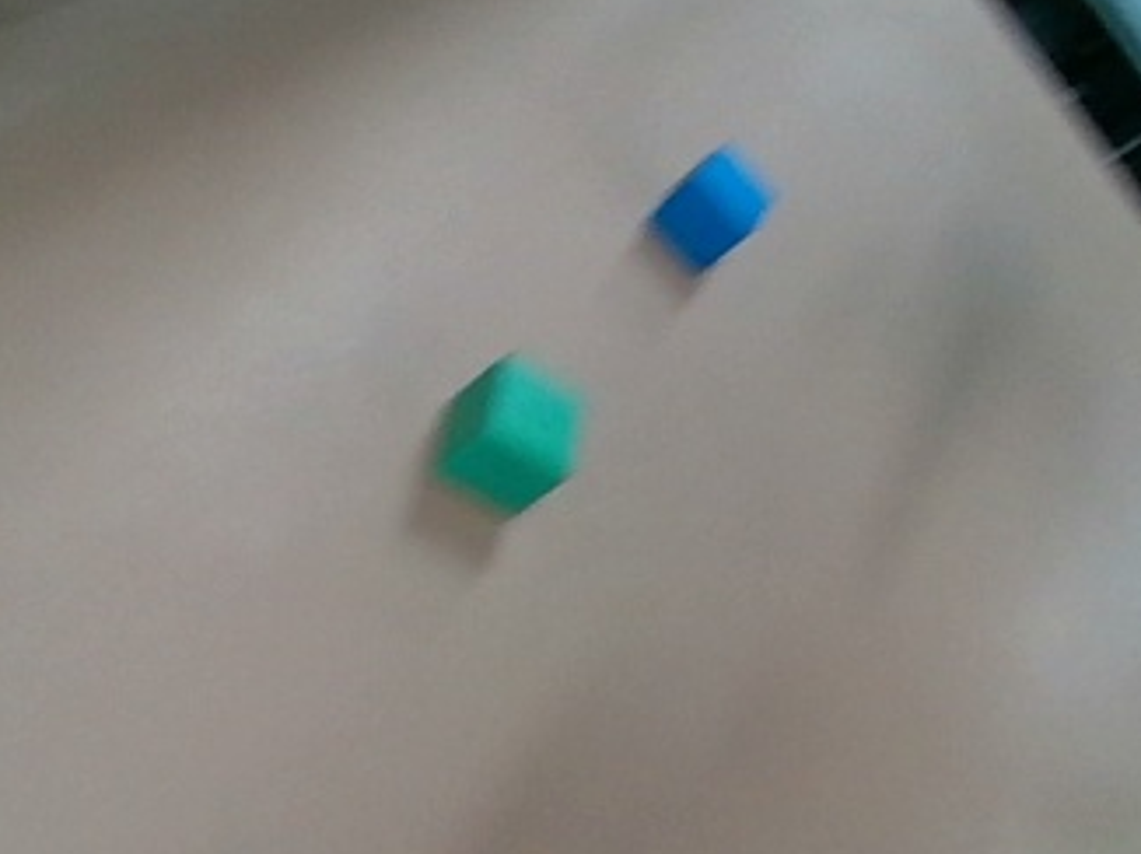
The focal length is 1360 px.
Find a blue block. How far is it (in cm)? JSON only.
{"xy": [722, 197], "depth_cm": 84.4}
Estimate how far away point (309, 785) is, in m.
0.553
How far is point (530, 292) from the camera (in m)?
0.768
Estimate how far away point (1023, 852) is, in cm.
85.4
